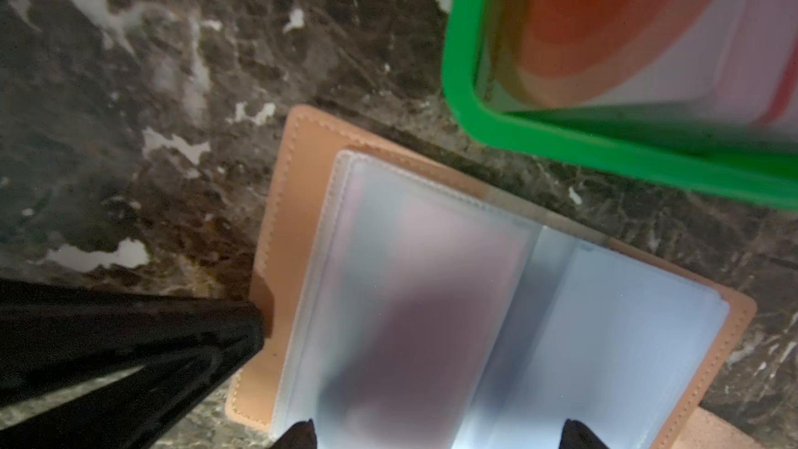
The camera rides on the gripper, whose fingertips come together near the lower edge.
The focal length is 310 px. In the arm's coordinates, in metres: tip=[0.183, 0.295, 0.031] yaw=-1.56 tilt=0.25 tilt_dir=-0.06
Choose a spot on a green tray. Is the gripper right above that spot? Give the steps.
Green tray: pixel (618, 154)
Where the gripper would land: (435, 408)
Offset right in the picture ≈ 0.034 m
Offset up in the picture ≈ 0.076 m
Picture right, in the arm's axes = (cos(yaw), sin(yaw)) = (cos(-1.56), sin(-1.56)) = (0.011, -1.000)
Picture up, in the arm's axes = (-sin(yaw), cos(yaw)) = (1.000, 0.011)
Move = offset right × picture right + offset up × picture up = 0.034 × (0.011, -1.000) + 0.076 × (1.000, 0.011) = (0.076, -0.033) m
New position = tip + move = (0.183, 0.295) + (0.076, -0.033) = (0.259, 0.262) m
Length of the move = √(0.076² + (-0.033)²) = 0.083 m
Lined up (within 0.02 m)? 0.083 ≥ 0.02, so no
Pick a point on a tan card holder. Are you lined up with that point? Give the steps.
Tan card holder: pixel (284, 243)
Where the gripper would land: (435, 408)
Offset right in the picture ≈ -0.048 m
Offset up in the picture ≈ 0.054 m
Picture right, in the arm's axes = (cos(yaw), sin(yaw)) = (cos(-1.56), sin(-1.56)) = (0.011, -1.000)
Picture up, in the arm's axes = (-sin(yaw), cos(yaw)) = (1.000, 0.011)
Move = offset right × picture right + offset up × picture up = -0.048 × (0.011, -1.000) + 0.054 × (1.000, 0.011) = (0.053, 0.049) m
New position = tip + move = (0.183, 0.295) + (0.053, 0.049) = (0.236, 0.344) m
Length of the move = √(0.053² + 0.049²) = 0.072 m
Lined up (within 0.02 m)? 0.072 ≥ 0.02, so no
